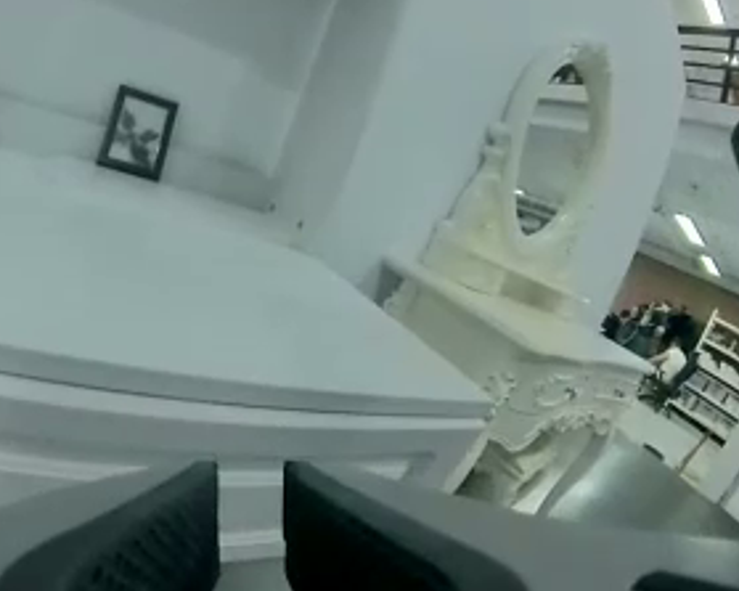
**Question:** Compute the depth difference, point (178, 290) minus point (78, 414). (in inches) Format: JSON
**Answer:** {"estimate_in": 5.3}

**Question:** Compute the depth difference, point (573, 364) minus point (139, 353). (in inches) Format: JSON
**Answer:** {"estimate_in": 27.2}

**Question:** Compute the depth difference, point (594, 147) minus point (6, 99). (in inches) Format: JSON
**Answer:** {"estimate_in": 37.8}

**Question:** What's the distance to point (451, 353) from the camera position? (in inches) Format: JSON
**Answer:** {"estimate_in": 35.7}

